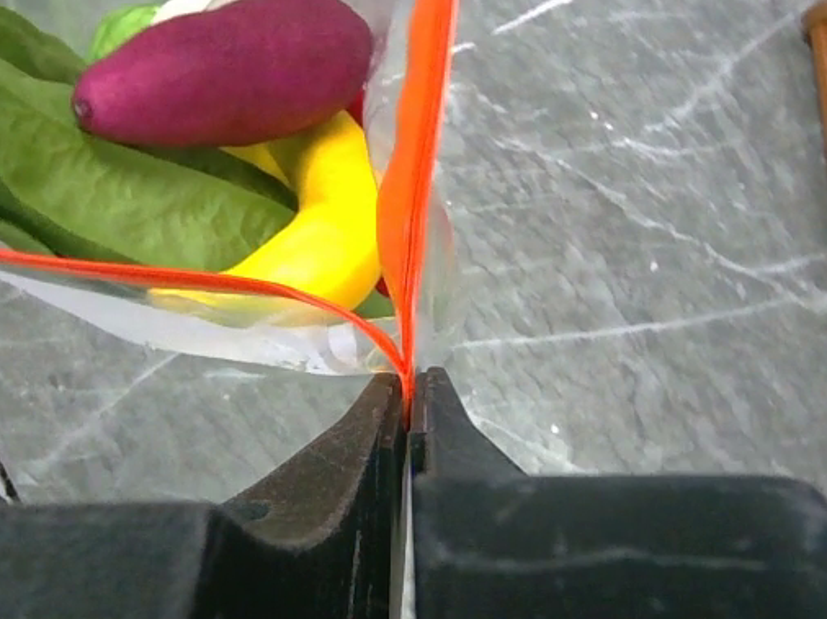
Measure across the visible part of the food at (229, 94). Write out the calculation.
Actual size ~ 4.0 cm
Opposite edges: (206, 12), (243, 144)
Size in the image = sqrt((243 - 206)**2 + (144 - 12)**2) = 137 px
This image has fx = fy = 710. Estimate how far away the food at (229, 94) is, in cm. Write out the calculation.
Depth = focal length * actual size / size in the image = 710 * 4.0 / 137 = 20.7 cm
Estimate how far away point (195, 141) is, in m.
0.213
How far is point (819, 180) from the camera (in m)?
0.424
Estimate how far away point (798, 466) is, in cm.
39.9
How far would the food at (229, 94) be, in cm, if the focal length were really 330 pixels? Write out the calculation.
Depth = focal length * actual size / size in the image = 330 * 4.0 / 137 = 9.6 cm
